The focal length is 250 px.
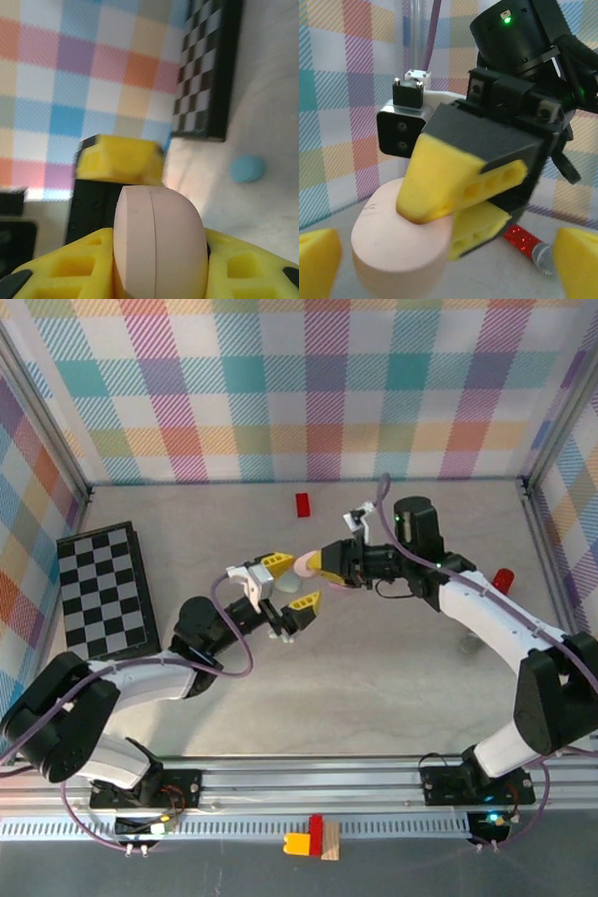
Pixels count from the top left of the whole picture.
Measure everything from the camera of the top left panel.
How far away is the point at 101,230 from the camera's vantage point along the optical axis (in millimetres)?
87

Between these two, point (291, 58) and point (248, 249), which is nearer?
point (248, 249)

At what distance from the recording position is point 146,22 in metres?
0.634

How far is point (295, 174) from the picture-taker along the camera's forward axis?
319 millimetres

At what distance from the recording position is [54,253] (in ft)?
0.235

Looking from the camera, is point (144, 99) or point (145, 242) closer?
point (145, 242)

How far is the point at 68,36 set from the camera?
603 mm

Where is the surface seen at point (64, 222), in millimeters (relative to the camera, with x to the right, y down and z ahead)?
(-65, 56, 188)

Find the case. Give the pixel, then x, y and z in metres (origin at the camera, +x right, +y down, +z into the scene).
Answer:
(159, 240), at (0.003, 0.024, 0.064)

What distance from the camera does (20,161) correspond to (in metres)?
0.686

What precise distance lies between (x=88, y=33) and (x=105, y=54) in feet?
0.210

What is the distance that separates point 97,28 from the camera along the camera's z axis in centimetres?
61.3

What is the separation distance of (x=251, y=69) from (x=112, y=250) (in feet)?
1.419

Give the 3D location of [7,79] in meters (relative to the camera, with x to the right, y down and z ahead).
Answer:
(-0.350, -0.174, 0.603)

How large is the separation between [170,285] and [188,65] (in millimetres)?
565

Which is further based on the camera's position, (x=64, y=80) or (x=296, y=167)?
(x=64, y=80)

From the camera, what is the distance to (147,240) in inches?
2.49
